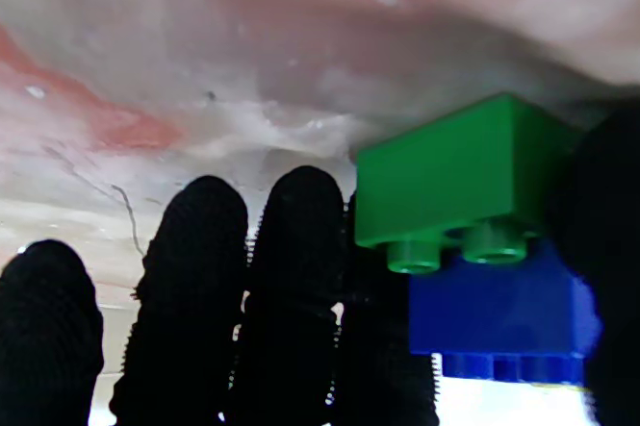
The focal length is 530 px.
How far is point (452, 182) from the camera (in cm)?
8.4
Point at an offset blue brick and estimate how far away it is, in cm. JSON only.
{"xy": [503, 317], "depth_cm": 9.2}
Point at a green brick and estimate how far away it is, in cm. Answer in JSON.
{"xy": [452, 180], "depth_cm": 8.4}
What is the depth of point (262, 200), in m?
0.131
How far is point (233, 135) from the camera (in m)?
0.099
